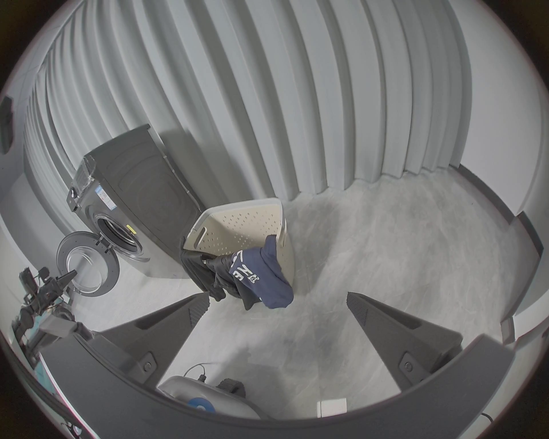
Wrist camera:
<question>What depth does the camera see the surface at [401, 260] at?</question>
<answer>about 55.5 cm</answer>
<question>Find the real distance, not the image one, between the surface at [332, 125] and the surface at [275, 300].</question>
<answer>about 92.3 cm</answer>
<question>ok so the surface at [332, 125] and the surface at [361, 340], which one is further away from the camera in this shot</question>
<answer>the surface at [332, 125]</answer>
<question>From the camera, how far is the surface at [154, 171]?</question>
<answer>about 59.8 cm</answer>
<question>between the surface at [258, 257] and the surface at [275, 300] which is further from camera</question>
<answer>the surface at [275, 300]</answer>
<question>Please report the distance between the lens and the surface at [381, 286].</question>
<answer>about 51.8 cm</answer>
